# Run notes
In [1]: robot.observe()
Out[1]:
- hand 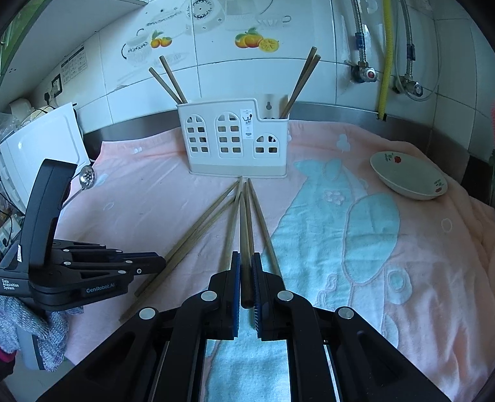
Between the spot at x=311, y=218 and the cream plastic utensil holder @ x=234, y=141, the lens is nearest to the spot at x=311, y=218.
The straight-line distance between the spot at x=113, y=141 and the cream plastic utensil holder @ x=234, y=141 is 17.9 inches.
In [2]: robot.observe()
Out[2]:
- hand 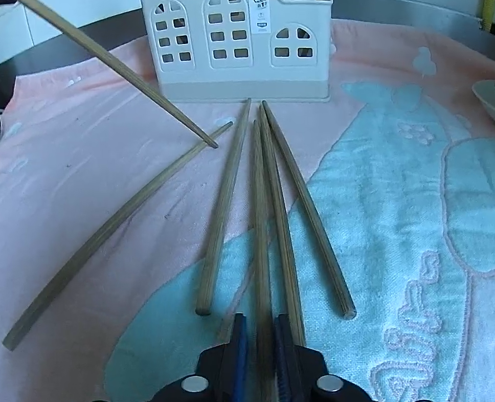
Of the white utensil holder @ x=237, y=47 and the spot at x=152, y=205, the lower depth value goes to the spot at x=152, y=205.
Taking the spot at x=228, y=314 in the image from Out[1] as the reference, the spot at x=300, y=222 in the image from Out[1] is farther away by 7.2 inches.
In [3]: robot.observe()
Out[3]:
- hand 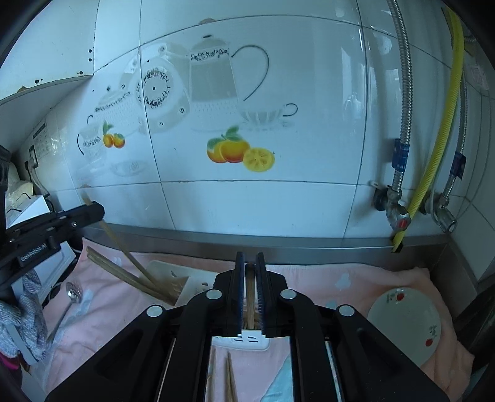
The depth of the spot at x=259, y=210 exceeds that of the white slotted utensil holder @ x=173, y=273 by 1.9 inches.
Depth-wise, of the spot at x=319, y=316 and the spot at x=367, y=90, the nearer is the spot at x=319, y=316.
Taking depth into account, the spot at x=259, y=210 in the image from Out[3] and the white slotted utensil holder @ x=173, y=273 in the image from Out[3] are 6.8 inches apart.
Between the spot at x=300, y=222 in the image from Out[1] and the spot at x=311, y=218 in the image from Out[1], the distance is 0.7 inches.
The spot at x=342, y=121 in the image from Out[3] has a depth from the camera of 8.4 inches.
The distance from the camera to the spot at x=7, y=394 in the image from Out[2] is 3.8 inches.
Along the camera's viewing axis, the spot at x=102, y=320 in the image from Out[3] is 10.9 inches out.
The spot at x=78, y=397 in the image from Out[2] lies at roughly 3.9 inches from the camera.
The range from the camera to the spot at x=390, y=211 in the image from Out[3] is 8.7 inches.
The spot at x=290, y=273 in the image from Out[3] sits 13.0 inches from the camera.
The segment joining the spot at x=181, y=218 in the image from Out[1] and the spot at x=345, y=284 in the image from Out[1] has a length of 9.1 inches.
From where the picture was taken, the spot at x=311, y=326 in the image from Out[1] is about 2.3 inches away.
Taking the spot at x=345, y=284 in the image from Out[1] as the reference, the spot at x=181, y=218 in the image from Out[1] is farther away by 4.0 inches.
